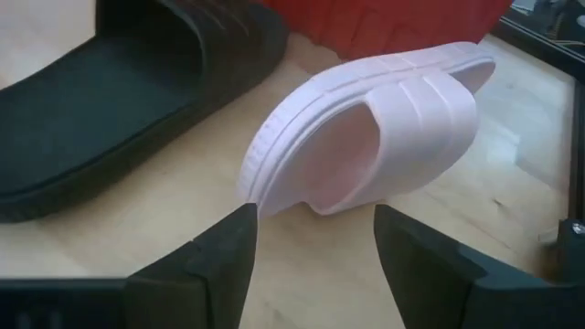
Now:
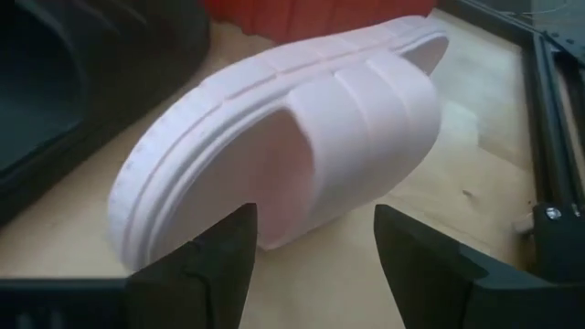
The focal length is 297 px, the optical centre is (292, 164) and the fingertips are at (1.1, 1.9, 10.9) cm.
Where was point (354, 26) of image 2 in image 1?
[412, 48]
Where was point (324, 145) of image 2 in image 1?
[388, 133]
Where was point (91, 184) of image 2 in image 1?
[192, 146]
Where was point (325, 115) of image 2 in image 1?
[391, 111]
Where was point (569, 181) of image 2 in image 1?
out of view
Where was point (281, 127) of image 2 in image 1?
[359, 117]
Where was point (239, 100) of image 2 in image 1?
[335, 93]
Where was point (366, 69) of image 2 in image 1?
[423, 82]
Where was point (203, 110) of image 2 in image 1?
[310, 98]
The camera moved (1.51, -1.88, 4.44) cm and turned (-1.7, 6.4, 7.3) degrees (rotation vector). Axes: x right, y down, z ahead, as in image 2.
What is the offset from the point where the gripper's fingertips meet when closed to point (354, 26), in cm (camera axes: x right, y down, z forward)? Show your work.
Match in image 1: (412, 48)
Lens distortion: small
Corrected for the turn = (412, 48) rotated by (1.7, -6.4, -7.3) degrees = (361, 30)
Parallax in x = 361 − 354 = 7 px, too small to triangulate
Depth ≈ 23.7 cm
Right of the camera = (x − centre x) × depth ÷ focal length = (354 − 292) × 23.7 ÷ 297 = 4.9 cm
Down from the camera = (y − centre y) × depth ÷ focal length = (26 − 164) × 23.7 ÷ 297 = -11.0 cm
From the fingertips = (right, down, depth) − fingertips = (4.9, -11.0, 23.7) − (1.1, 1.9, 10.9) = (3.8, -12.9, 12.8) cm
Between the fingers? no
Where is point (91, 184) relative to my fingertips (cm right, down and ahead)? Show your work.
Match in image 1: (192, 146)
Lens distortion: small
Corrected for the turn = (192, 146) rotated by (1.7, -6.4, -7.3) degrees = (151, 152)
Parallax in x = 151 − 91 = 60 px
Pixels from centre = 151 − 292 = -141 px
Depth = (focal length × move right − pixels from centre × move ahead) ÷ parallax = (297 × 1.51 − (-141) × 4.44) ÷ 60 = (448.47 − (-626.04)) ÷ 60 = 1074.51 ÷ 60 = 17.9 cm
Right of the camera = (x − centre x) × depth ÷ focal length = (91 − 292) × 17.9 ÷ 297 = -12.1 cm
Down from the camera = (y − centre y) × depth ÷ focal length = (184 − 164) × 17.9 ÷ 297 = 1.2 cm
From the fingertips = (right, down, depth) − fingertips = (-12.1, 1.2, 17.9) − (1.1, 1.9, 10.9) = (-13.2, -0.7, 7.0) cm
Between the fingers? no
